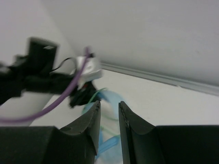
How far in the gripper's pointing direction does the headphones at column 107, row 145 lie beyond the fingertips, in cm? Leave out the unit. 1.8
